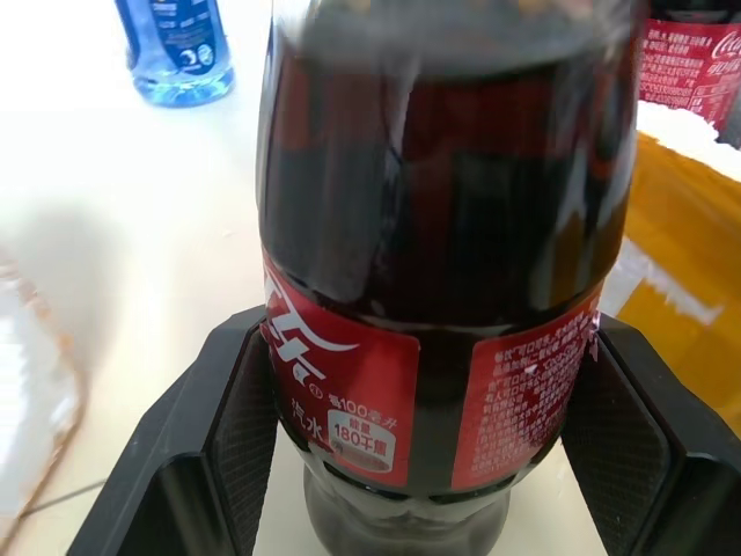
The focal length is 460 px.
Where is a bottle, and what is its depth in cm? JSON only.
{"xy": [178, 51], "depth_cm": 30.8}
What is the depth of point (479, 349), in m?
0.06
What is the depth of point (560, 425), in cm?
7.6
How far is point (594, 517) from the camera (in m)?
0.07
